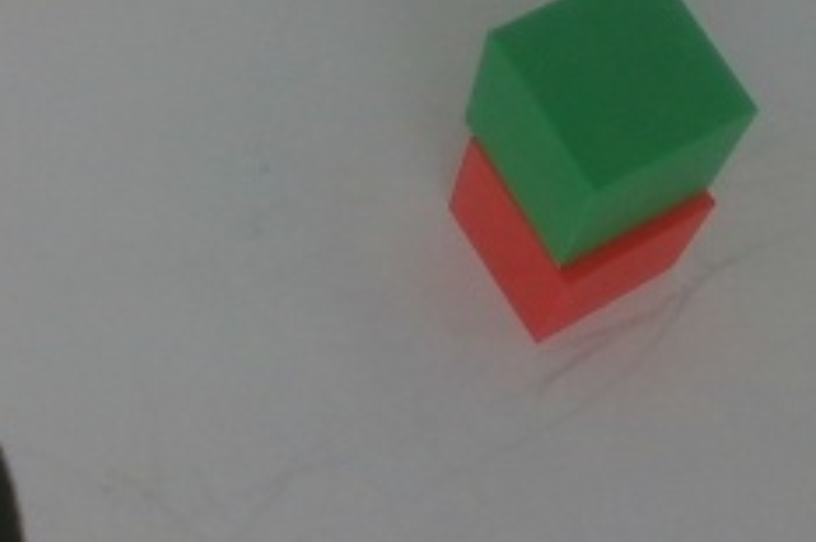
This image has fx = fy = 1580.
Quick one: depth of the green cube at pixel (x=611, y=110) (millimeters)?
Its depth is about 379 millimeters.
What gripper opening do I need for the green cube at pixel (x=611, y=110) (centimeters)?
I'd say 6.5 centimeters.
